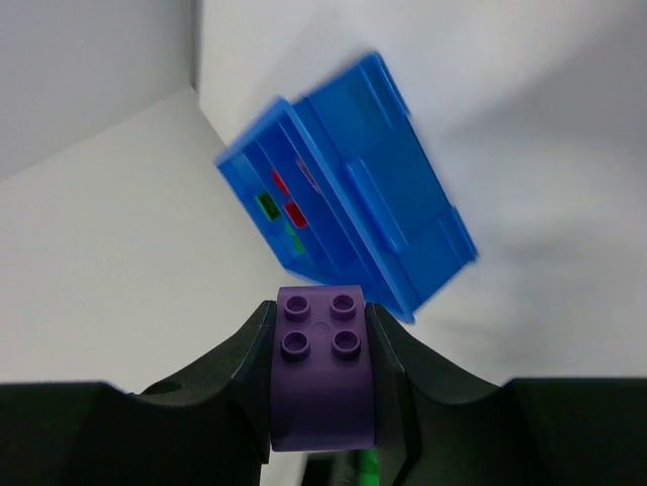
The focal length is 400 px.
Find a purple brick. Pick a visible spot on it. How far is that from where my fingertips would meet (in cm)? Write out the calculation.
Where the fingertips would meet: at (323, 306), depth ≈ 14.9 cm
Purple brick: at (321, 407), depth ≈ 11.5 cm
Ahead = object depth − fingertip depth = 11.5 − 14.9 = -3.4 cm
Right of the fingertips ≈ 0.0 cm
Down from the fingertips ≈ 2.5 cm
Total distance = √(ahead² + right² + down²) = √((-3.4)² + 0.0² + 2.5²) = 4.2 cm
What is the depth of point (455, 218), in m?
0.322
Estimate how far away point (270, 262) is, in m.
0.914
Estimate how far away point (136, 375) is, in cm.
81.7
